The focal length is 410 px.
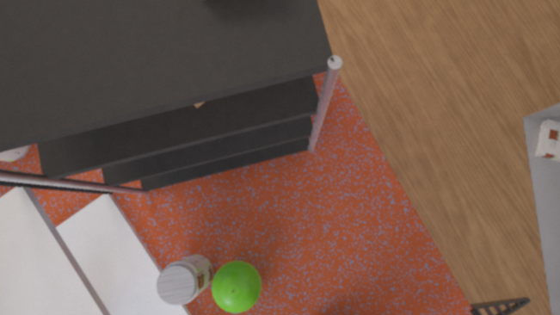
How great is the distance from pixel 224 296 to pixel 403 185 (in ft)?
3.502

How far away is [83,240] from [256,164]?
33.2 centimetres

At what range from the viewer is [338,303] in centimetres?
72.8

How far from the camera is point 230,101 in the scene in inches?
18.09

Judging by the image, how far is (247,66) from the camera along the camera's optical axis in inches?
12.24

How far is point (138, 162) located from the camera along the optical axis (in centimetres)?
60.5

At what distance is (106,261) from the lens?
0.736m

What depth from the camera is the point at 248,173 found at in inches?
30.03

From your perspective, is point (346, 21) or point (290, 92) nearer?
point (290, 92)

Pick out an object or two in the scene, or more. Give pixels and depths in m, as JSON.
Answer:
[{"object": "jar", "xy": [184, 280], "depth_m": 0.622}]

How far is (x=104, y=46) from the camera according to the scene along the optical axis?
0.317 meters

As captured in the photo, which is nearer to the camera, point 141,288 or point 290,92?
point 290,92

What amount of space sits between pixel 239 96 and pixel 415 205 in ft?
4.116

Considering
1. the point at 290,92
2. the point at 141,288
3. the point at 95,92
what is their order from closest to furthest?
the point at 95,92 < the point at 290,92 < the point at 141,288

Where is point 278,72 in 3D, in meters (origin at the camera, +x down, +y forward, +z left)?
(-0.064, 0.309, 0.001)

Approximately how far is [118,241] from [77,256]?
0.243ft

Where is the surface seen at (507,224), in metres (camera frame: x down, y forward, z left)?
(0.252, 1.531, -0.867)

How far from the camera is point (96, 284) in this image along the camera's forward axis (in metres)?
0.732
